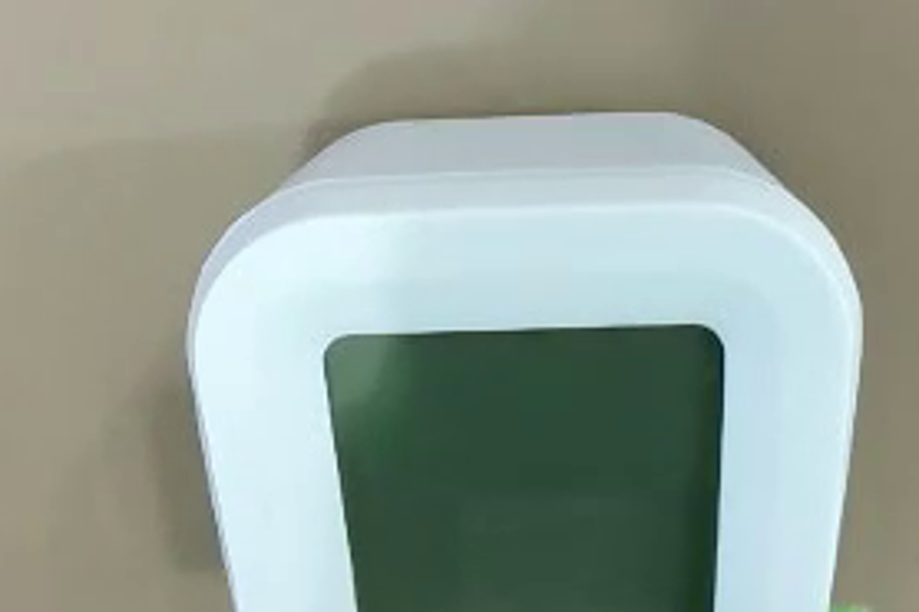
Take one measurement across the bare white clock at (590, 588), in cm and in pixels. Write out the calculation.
Physical size ≈ 6.0 cm
Endpoints: (233, 588), (828, 588)
Apparent size = 828 − 233 = 595 px
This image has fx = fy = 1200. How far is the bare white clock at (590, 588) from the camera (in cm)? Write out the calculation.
Distance from the camera = focal length × physical size / apparent size = 1200 × 6.0 / 595 = 12.1 cm
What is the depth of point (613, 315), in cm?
10.7
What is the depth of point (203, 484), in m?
0.183
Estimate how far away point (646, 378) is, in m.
0.109
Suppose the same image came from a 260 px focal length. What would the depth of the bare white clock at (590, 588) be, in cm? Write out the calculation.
Distance from the camera = focal length × physical size / apparent size = 260 × 6.0 / 595 = 2.6 cm
